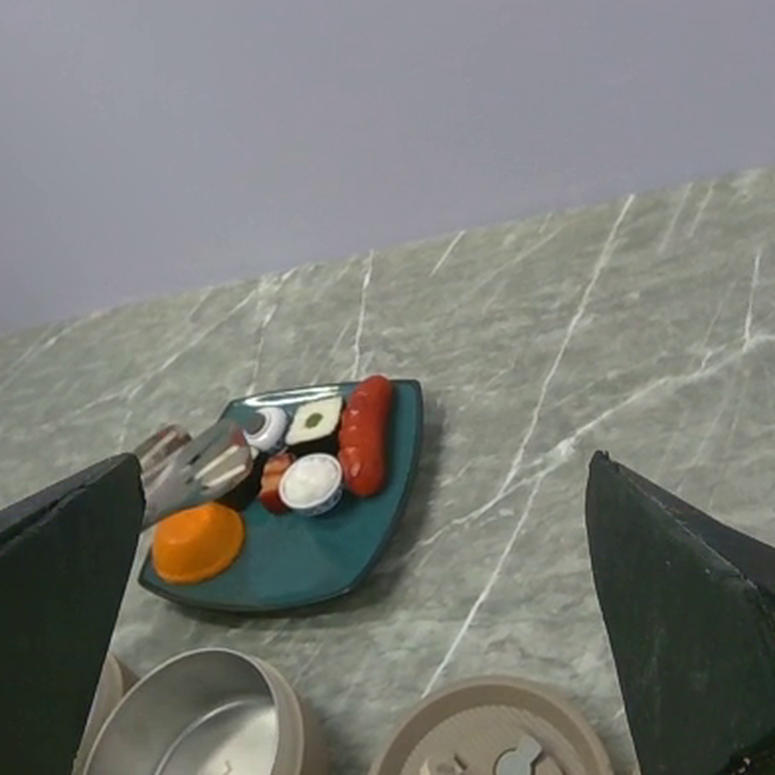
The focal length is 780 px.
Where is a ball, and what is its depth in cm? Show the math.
Pixel: (198, 542)
Edges: (150, 557), (243, 531)
Size in the image = √((243 − 150)² + (557 − 531)²) = 97 px
True size ≈ 6.2 cm
Depth = focal length × true size / size in the image = 780 × 6.2 / 97 = 49.9 cm
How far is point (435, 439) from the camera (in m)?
0.531
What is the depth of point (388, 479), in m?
0.497
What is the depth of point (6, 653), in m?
0.099
